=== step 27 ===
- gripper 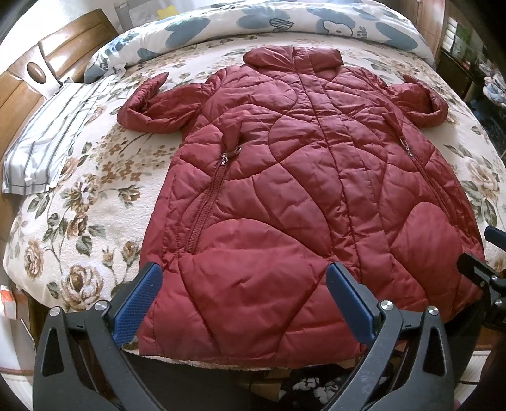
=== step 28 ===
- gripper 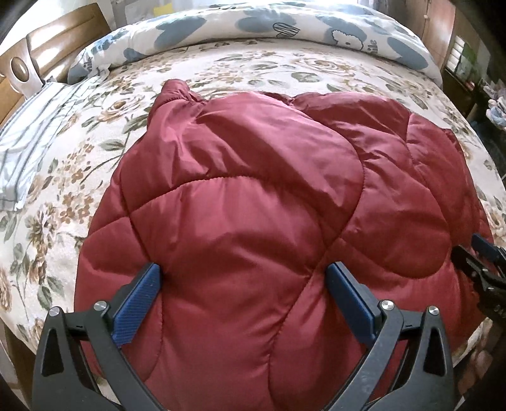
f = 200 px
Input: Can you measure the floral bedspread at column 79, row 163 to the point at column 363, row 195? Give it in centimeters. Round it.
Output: Approximately 46 cm
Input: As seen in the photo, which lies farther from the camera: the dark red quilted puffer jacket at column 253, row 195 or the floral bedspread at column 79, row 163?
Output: The floral bedspread
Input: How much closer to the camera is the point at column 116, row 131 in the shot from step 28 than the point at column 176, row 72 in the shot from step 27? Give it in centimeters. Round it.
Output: 19 cm
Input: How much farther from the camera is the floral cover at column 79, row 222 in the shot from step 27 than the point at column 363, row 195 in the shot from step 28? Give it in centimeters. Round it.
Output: 20 cm
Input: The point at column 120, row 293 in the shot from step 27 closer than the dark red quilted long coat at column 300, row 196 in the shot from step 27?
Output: Yes
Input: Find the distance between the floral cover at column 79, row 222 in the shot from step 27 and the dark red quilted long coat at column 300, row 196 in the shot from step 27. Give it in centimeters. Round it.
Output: Approximately 42 cm
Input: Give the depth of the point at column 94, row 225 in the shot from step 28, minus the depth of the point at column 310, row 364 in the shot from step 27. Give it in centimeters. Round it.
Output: -3 cm
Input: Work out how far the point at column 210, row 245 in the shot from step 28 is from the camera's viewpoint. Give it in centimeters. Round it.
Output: Approximately 10 cm
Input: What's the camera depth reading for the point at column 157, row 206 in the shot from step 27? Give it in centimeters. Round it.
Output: Approximately 22 cm
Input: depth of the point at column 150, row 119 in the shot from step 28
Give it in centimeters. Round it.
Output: Approximately 15 cm
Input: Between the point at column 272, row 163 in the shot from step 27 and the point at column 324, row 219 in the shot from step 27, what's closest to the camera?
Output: The point at column 324, row 219 in the shot from step 27
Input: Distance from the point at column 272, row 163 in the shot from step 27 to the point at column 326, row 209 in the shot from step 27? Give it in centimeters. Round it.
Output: Approximately 9 cm
